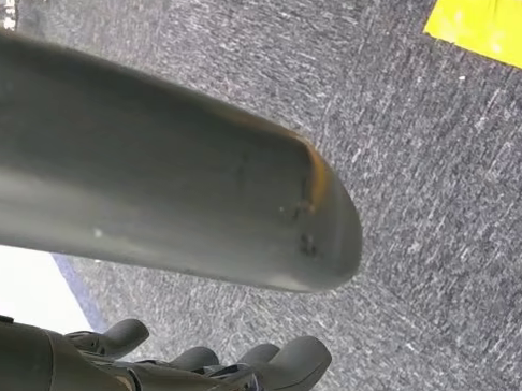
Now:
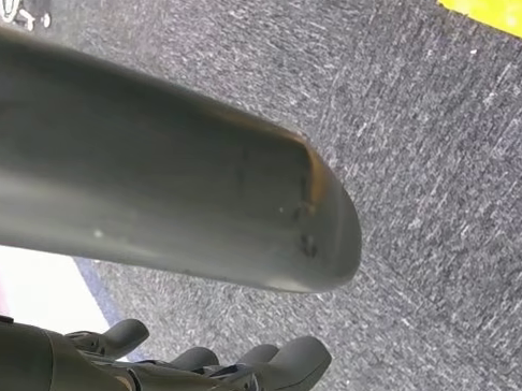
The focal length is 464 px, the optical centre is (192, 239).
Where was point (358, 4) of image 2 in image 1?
[346, 35]
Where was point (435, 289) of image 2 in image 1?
[438, 313]
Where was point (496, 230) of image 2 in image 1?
[496, 252]
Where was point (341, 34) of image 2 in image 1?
[331, 64]
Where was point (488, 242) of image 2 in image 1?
[488, 264]
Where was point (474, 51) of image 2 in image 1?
[462, 77]
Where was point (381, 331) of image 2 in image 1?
[386, 357]
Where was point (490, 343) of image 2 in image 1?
[497, 366]
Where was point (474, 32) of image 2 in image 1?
[461, 59]
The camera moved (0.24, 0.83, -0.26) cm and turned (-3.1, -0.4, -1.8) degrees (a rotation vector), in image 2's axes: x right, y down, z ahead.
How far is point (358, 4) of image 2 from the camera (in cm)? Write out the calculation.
Same point in image 1: (346, 35)
Lens distortion: small
Corrected for the turn = (346, 35) rotated by (3.1, 0.4, 1.8) degrees = (361, 9)
Parallax in y = 9 - 4 = 5 px, too small to triangulate
Estimated depth ≈ 64.1 cm
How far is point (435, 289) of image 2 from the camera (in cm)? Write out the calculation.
Same point in image 1: (438, 313)
Lens distortion: small
Corrected for the turn = (438, 313) rotated by (3.1, 0.4, 1.8) degrees = (438, 295)
Parallax in y = 295 - 289 = 6 px, too small to triangulate
Estimated depth ≈ 62.6 cm
